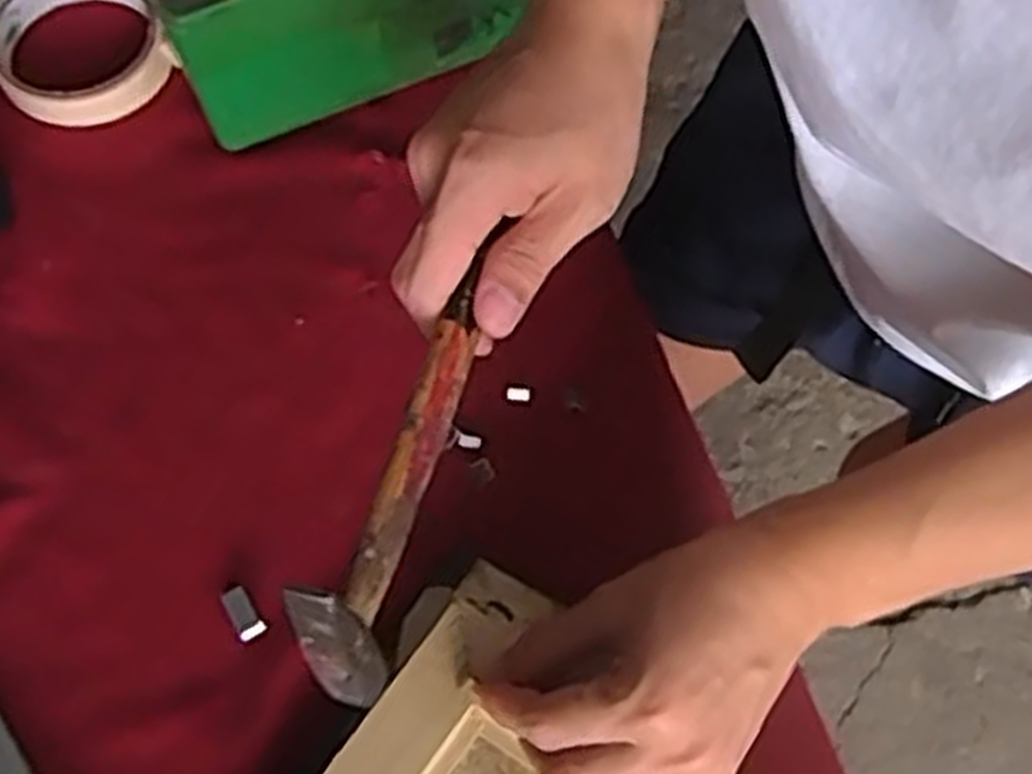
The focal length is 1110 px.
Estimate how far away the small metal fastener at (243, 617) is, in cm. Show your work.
Edges: (228, 588), (256, 639)
Physical size ≈ 2.4 cm
Apparent size = sqrt((256 - 228)^2 + (639 - 588)^2) = 58 px
Depth = focal length * physical size / apparent size = 1110 * 2.4 / 58 = 45.9 cm
